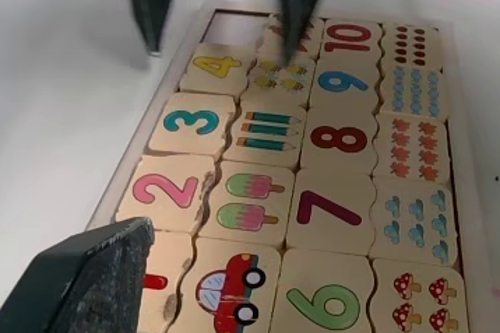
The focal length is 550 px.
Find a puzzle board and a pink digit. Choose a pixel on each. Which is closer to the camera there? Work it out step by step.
Puzzle board: at (331, 281), depth ≈ 16.9 cm
Pink digit: at (182, 197), depth ≈ 19.0 cm
Comparison: 16.9 < 19.0
Answer: puzzle board
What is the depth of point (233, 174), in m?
0.200
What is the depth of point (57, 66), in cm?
24.6
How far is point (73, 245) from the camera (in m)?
0.078
